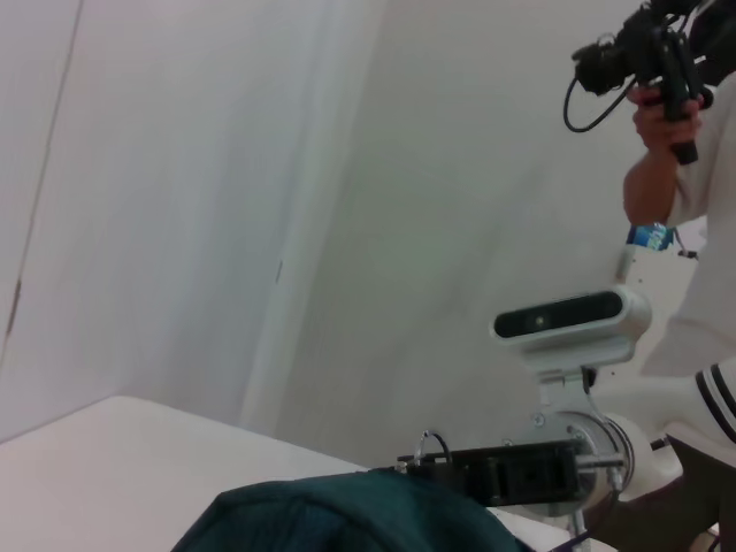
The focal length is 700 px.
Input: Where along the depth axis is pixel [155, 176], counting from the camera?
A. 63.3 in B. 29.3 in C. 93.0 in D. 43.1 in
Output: B
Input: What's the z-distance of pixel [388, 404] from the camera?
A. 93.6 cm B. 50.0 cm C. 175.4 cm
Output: C
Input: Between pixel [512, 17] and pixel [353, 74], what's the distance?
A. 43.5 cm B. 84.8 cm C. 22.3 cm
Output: A
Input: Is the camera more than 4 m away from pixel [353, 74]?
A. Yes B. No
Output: B
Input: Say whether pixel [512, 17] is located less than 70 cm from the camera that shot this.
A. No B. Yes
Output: A
